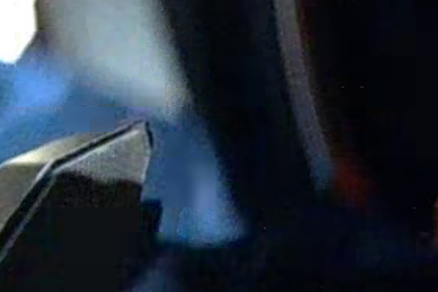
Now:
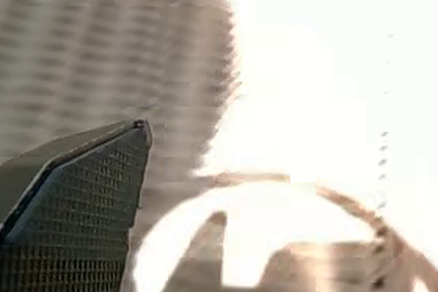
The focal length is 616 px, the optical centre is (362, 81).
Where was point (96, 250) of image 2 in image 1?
on the gripper
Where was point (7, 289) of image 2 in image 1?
on the gripper
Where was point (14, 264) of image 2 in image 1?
on the gripper
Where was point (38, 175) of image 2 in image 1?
on the gripper
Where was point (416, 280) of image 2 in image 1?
out of view
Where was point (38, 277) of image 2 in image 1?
on the gripper
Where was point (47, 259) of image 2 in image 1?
on the gripper
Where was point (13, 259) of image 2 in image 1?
on the gripper
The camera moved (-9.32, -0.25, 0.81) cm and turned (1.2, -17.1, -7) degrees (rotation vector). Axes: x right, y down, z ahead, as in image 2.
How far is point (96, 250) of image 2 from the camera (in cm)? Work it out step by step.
Same point in image 1: it moves with the camera, so can't triangulate
Estimated depth ≈ 8.7 cm
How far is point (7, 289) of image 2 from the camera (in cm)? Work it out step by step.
Same point in image 1: it moves with the camera, so can't triangulate
Estimated depth ≈ 6.6 cm
